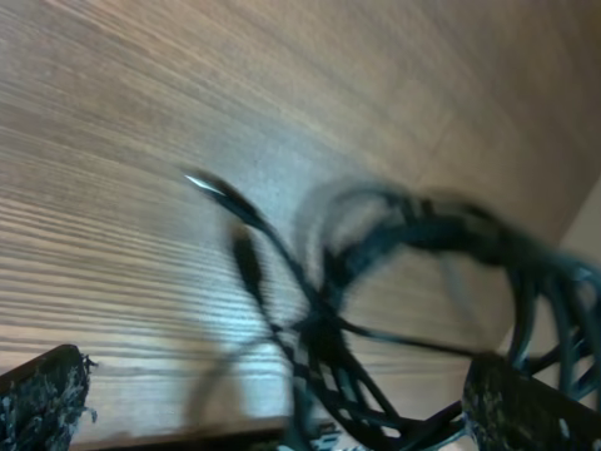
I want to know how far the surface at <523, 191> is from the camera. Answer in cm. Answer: The surface at <523, 191> appears at a camera distance of 63 cm.
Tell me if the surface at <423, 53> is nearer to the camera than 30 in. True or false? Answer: True
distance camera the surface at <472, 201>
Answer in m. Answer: The surface at <472, 201> is at a depth of 0.56 m.
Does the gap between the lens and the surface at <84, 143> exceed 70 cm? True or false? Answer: False
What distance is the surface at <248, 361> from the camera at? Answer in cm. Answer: The distance from the camera to the surface at <248, 361> is 44 cm.
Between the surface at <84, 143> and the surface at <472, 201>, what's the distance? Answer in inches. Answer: Measured point to point, the surface at <84, 143> and the surface at <472, 201> are 19 in apart.
